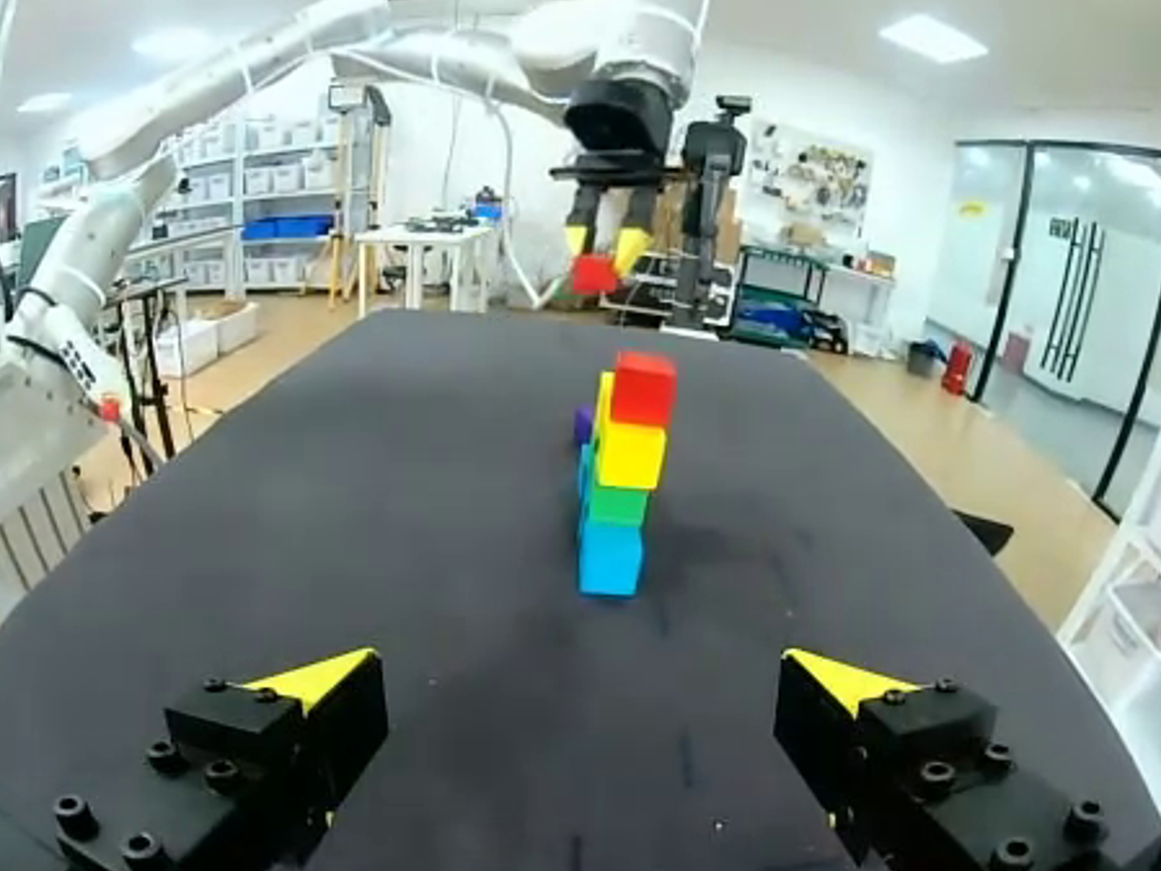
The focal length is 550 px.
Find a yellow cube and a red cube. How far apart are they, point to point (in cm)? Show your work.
Yellow cube: at (632, 448), depth ~ 27.7 cm
Red cube: at (645, 381), depth ~ 26.8 cm
Difference across the image ~ 3.4 cm
Depth difference = 27.7 - 26.8 = 0.9 cm
Straight-line distance = sqrt(difference across the image**2 + depth difference**2) = sqrt(3.4**2 + 0.9**2) = 3.5 cm
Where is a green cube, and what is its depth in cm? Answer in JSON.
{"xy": [616, 505], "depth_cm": 28.8}
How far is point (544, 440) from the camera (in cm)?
45.2
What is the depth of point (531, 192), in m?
3.91
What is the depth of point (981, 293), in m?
3.77
